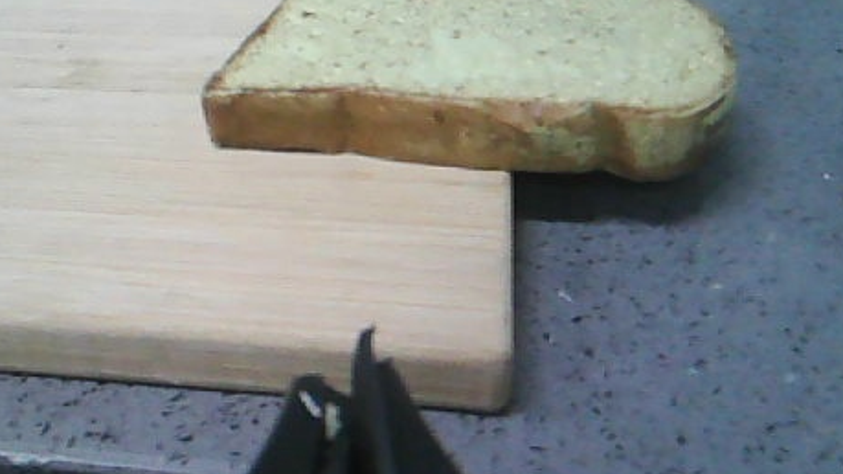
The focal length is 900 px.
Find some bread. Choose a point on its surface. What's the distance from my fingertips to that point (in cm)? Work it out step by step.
Where the fingertips would meet: at (353, 441), depth: about 11.7 cm
Bread: at (485, 67), depth: about 25.5 cm
Forward = object depth - fingertip depth = 25.5 - 11.7 = 13.8 cm
Right of the fingertips: about 4.1 cm
Down from the fingertips: about -6.8 cm
Total distance = sqrt(forward^2 + right^2 + down^2) = sqrt(13.8^2 + 4.1^2 + (-6.8)^2) = 15.9 cm
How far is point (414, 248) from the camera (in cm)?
21.4
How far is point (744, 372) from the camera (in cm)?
19.8
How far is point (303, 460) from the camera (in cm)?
9.0
